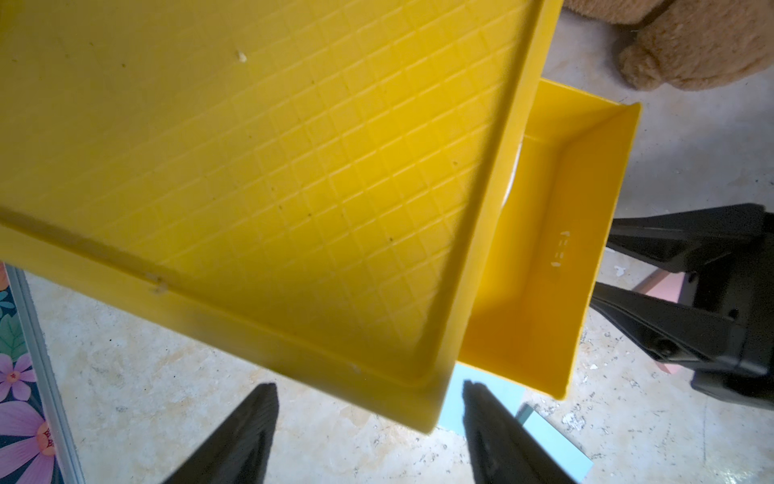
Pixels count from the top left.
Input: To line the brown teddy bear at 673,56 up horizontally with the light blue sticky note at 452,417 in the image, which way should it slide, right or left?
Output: left
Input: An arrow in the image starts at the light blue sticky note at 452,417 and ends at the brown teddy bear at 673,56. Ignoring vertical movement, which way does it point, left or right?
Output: right
